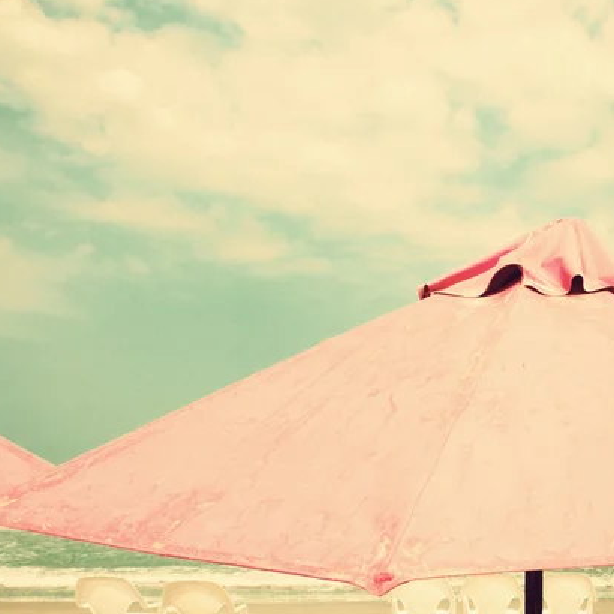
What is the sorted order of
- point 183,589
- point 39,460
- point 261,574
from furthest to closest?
point 261,574
point 183,589
point 39,460

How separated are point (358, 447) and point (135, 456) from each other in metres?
0.84

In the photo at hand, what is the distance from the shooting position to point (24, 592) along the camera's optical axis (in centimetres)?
2678

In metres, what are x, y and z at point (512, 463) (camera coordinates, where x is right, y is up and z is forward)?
(0.53, -0.41, 2.61)

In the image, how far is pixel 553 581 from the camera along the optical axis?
1287 centimetres

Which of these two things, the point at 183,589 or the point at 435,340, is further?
the point at 183,589

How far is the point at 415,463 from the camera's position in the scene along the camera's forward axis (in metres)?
2.65

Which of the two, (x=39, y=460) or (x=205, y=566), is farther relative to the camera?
(x=205, y=566)

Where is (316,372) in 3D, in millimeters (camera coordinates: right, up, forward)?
(32, -219, 3357)

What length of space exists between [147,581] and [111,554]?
36.3ft

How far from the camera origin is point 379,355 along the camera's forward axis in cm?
327

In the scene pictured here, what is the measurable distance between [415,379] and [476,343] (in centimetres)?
23

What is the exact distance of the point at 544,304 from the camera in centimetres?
326

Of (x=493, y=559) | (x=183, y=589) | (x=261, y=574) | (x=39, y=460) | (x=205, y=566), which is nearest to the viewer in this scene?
(x=493, y=559)

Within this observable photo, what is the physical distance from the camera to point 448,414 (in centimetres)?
280

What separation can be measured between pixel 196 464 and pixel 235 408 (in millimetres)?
321

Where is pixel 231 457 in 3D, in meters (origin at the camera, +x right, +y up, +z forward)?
(-0.23, -0.46, 3.06)

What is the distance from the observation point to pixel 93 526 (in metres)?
2.95

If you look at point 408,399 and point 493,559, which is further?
point 408,399

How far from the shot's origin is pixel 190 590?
12165 mm

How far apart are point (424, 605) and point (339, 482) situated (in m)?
11.1

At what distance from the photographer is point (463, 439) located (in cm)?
269

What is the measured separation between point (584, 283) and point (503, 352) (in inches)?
21.6
